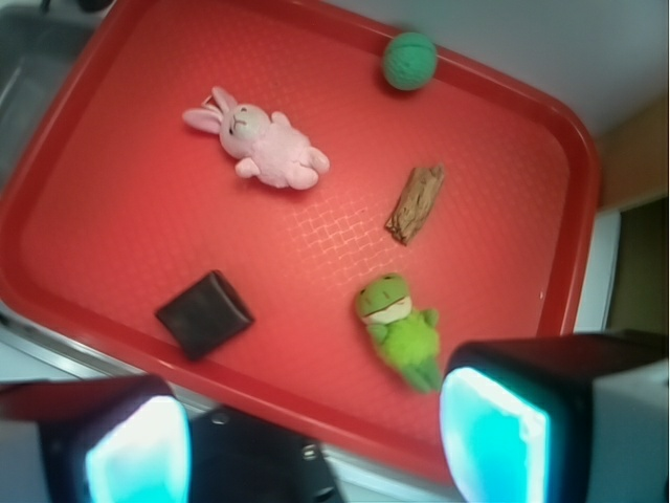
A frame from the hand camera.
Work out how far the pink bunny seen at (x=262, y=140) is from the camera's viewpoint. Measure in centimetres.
25.4 centimetres.
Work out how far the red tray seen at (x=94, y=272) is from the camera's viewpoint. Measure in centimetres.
24.9 centimetres.
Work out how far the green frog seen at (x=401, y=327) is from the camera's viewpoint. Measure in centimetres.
23.8 centimetres.
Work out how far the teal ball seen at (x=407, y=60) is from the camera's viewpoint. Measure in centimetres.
26.8 centimetres.
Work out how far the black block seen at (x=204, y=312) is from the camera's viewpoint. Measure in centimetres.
23.4 centimetres.
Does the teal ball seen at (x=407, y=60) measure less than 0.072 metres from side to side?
Yes.
